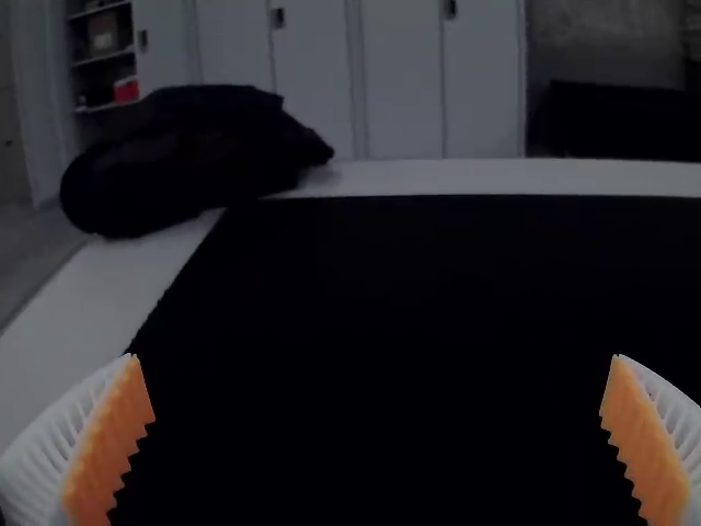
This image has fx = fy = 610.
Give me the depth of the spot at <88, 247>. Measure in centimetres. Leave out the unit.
79.9
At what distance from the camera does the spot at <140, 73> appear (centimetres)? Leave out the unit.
293.0
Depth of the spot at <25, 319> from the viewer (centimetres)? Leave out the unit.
60.7
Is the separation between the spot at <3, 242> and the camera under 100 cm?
No.
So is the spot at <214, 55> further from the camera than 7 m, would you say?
No.
